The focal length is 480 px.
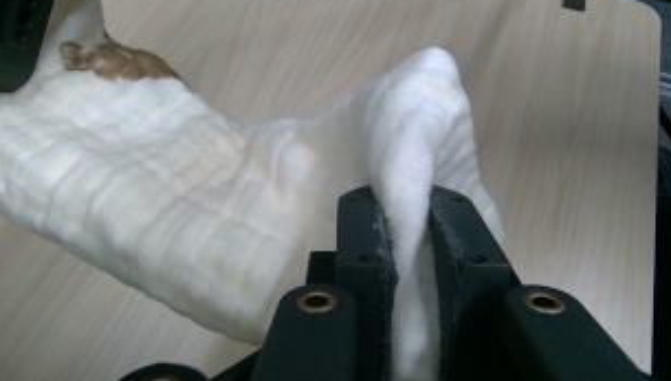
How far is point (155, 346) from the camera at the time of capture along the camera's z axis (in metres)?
0.286

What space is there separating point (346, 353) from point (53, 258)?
1.032 ft

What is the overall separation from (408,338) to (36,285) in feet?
0.980

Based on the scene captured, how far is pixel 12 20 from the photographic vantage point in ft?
0.453

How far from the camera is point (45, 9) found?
14.6cm

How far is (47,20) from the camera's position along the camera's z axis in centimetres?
14.8

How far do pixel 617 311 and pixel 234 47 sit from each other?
1.173ft

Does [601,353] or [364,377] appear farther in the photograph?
[364,377]

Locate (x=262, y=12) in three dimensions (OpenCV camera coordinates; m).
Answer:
(-0.066, -0.164, 0.445)

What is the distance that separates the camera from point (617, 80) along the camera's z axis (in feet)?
1.313

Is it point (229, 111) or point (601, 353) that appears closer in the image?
point (601, 353)

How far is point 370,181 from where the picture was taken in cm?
11.1

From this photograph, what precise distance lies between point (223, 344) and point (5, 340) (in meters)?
0.129

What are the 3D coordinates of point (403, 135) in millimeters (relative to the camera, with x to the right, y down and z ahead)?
(16, -13, 113)

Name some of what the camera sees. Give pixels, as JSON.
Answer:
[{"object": "stain", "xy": [117, 62]}, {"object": "cloth", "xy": [166, 183]}]

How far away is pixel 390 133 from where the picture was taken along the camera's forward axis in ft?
0.375

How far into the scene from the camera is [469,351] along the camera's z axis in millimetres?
79

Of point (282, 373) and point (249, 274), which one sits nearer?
point (282, 373)
